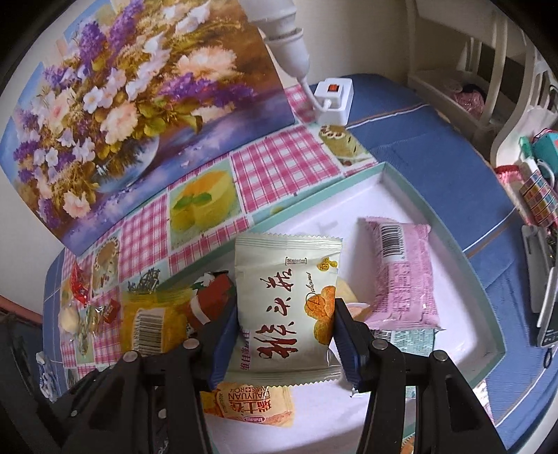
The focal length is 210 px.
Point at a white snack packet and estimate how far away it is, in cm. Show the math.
Pixel: (285, 276)
Endpoints: (238, 308), (333, 313)
Apparent span = √((333 − 238)² + (313 − 308)²) = 95 px
Real span ≈ 4.9 cm
Distance = focal length × real span / apparent span = 210 × 4.9 / 95 = 10.8 cm
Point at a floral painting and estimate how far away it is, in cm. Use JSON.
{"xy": [146, 90], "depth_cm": 19.3}
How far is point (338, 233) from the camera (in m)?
0.206
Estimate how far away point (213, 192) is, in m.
0.277
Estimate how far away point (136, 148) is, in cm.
25.1
